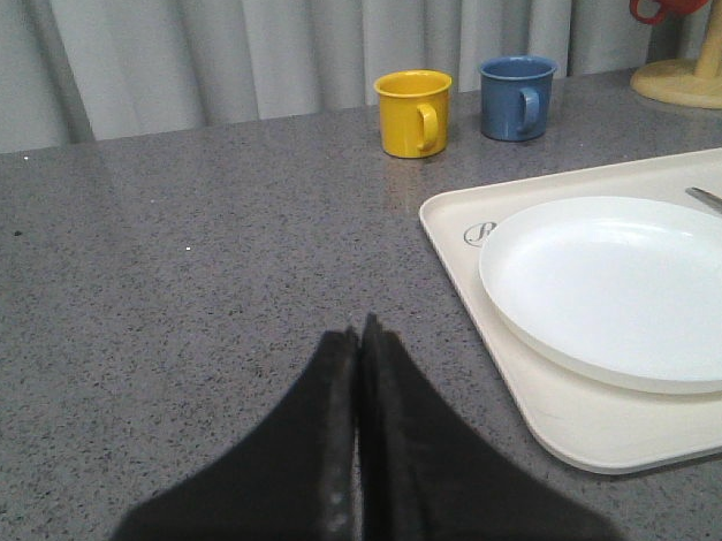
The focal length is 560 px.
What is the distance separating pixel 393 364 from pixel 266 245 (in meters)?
0.361

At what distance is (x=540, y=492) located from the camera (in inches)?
2.55

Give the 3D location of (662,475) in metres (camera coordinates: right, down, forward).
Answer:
(0.136, 0.093, 0.262)

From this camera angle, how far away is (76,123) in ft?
2.238

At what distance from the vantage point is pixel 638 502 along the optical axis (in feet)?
0.829

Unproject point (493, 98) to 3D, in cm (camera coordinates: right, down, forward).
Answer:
(13.4, -17.5, 56.7)

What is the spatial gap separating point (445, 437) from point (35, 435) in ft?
1.006

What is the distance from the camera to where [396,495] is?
6.9 cm

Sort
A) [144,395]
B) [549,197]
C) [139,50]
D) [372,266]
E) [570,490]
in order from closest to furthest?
1. [570,490]
2. [144,395]
3. [372,266]
4. [549,197]
5. [139,50]

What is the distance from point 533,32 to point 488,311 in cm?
49.0

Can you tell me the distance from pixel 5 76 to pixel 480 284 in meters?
0.572

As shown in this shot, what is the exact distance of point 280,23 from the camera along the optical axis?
63.5 cm

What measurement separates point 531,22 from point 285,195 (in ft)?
1.347

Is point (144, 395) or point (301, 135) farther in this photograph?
point (301, 135)

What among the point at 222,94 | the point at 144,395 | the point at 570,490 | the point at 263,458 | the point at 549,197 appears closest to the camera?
the point at 263,458

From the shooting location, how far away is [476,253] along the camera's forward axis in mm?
415

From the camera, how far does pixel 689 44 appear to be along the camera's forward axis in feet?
2.439

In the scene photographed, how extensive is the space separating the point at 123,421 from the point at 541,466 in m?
0.218

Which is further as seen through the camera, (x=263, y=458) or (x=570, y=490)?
(x=570, y=490)

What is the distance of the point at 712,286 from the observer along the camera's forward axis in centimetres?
35.9

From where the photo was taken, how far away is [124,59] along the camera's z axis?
0.627m

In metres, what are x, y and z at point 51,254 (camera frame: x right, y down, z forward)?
(-0.253, -0.013, 0.465)

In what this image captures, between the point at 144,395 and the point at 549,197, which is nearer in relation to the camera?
the point at 144,395
